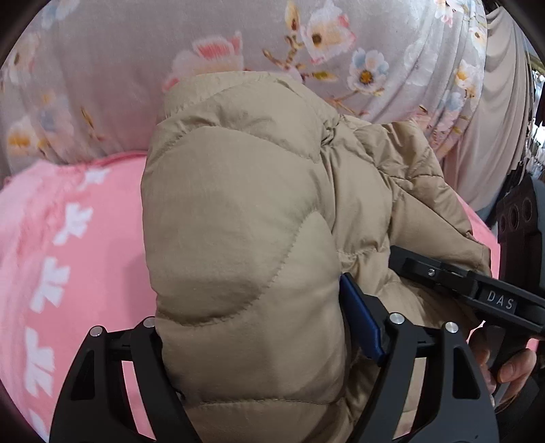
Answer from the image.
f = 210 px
[INFO] grey floral sheet position in the image: [136, 68]
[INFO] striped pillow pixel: no striped pillow in view
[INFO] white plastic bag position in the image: not in frame
